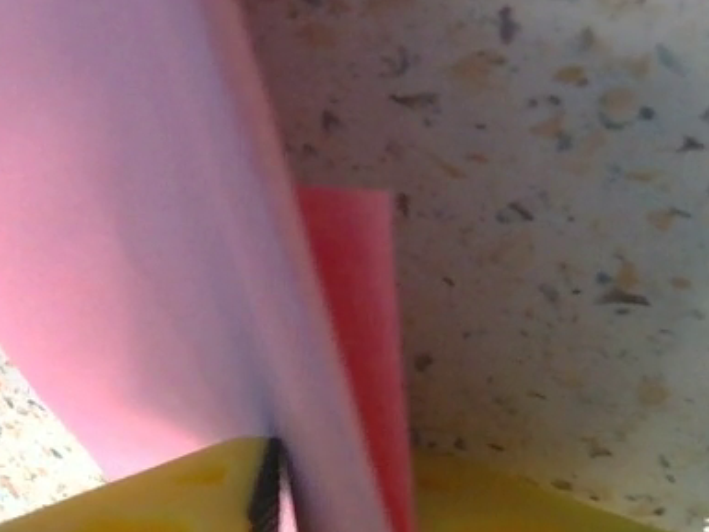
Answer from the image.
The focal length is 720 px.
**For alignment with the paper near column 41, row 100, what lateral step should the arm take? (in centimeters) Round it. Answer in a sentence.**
The lateral shift required before the jaws line up with the paper near column 41, row 100 is 3 centimeters to the left.

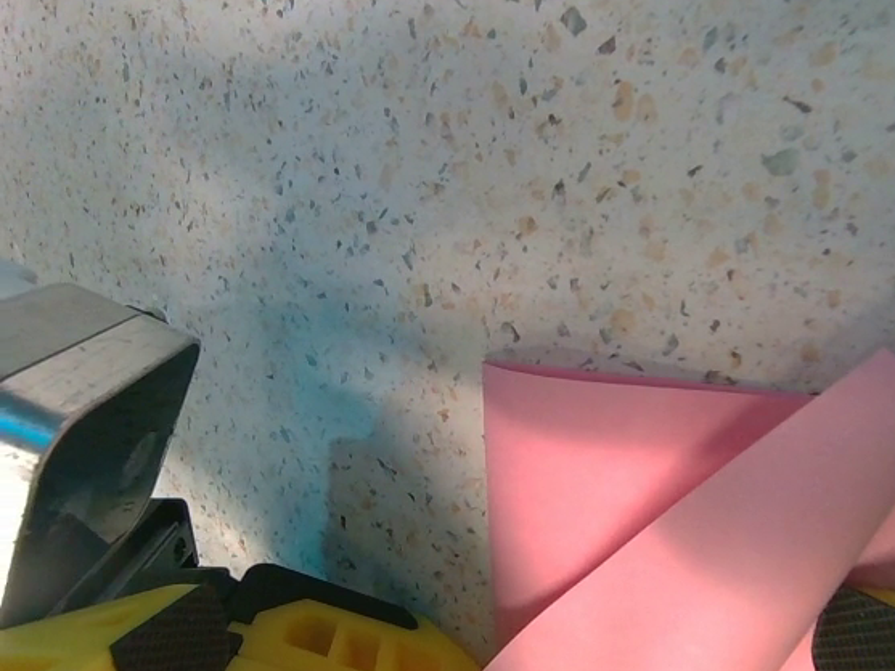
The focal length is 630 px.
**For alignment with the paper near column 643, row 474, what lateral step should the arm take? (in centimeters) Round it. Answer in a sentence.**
The lateral shift required before the jaws line up with the paper near column 643, row 474 is 2 centimeters to the right.

